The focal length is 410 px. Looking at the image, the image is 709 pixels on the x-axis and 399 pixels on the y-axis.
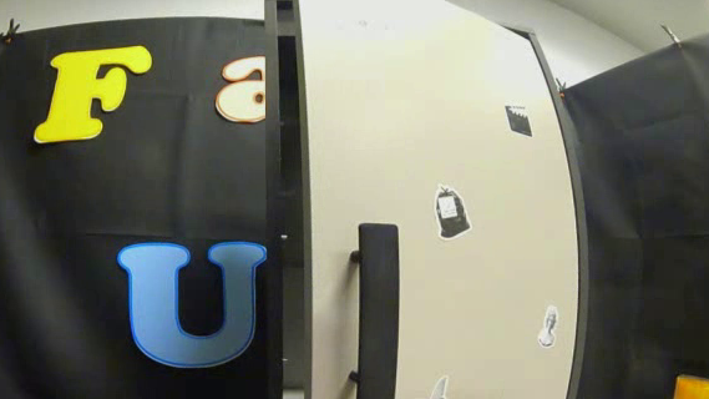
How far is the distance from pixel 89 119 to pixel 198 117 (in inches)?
10.50

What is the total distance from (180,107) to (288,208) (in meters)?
0.64

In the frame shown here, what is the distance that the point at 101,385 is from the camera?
2.041 ft

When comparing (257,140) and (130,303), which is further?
(257,140)

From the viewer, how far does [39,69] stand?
761mm

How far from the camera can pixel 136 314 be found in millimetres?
691

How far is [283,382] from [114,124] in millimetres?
780

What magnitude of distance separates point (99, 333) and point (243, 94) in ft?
2.36

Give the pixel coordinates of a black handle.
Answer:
(376, 316)

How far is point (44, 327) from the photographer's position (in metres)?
0.61

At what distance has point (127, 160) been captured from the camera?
2.561ft

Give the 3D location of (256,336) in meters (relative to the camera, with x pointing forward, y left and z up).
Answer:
(0.757, 0.198, -0.319)

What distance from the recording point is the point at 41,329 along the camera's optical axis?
23.91 inches

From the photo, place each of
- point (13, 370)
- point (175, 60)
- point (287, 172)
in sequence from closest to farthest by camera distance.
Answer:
point (287, 172)
point (13, 370)
point (175, 60)

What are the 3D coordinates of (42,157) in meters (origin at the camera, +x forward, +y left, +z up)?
(0.710, 0.692, 0.149)

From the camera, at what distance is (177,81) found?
2.913 ft

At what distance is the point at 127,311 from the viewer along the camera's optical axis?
0.69 m

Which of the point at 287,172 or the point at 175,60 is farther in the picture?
the point at 175,60
